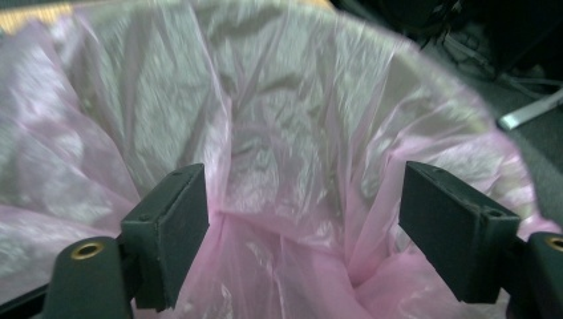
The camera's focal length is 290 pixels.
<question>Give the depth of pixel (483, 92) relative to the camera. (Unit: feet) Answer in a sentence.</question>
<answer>Along the camera's viewing axis, pixel (483, 92) is 4.9ft out.</answer>
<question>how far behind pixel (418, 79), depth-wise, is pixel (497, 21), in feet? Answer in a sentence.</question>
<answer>The additional distance from the camera to pixel (497, 21), beyond pixel (418, 79), is 4.6ft.</answer>
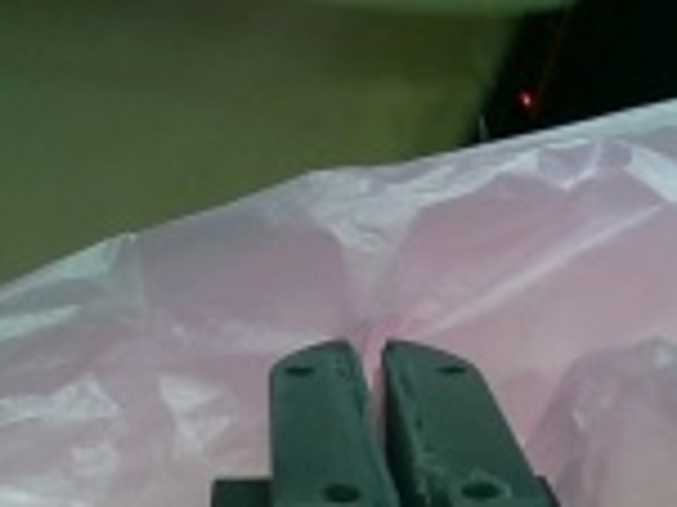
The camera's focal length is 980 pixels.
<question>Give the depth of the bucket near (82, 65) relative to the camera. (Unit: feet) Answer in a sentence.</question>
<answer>Along the camera's viewing axis, the bucket near (82, 65) is 0.6ft out.</answer>
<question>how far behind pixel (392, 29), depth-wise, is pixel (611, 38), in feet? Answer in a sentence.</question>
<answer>The additional distance from the camera to pixel (611, 38), beyond pixel (392, 29), is 5.8ft.</answer>
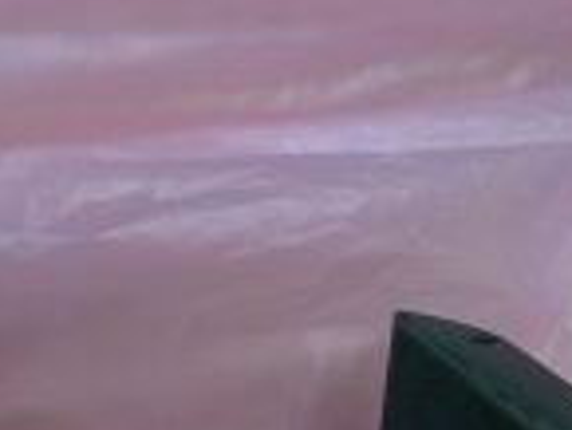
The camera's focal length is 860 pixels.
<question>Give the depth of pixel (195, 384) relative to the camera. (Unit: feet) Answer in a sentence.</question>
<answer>Along the camera's viewing axis, pixel (195, 384) is 0.4ft out.</answer>
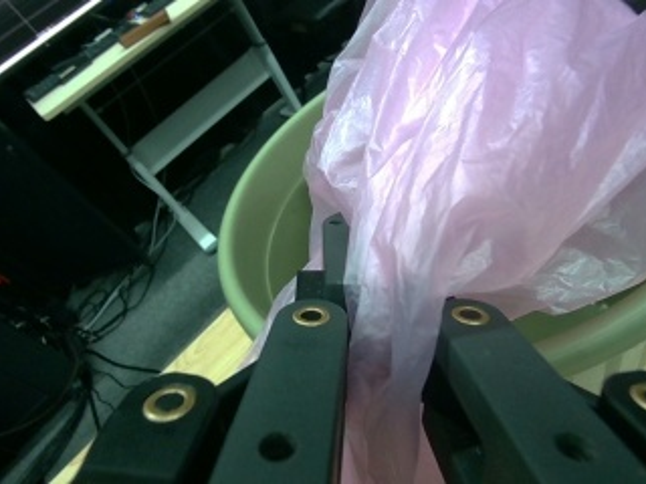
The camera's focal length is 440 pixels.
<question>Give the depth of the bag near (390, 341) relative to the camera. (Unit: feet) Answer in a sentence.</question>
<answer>Along the camera's viewing axis, the bag near (390, 341) is 0.3ft out.</answer>
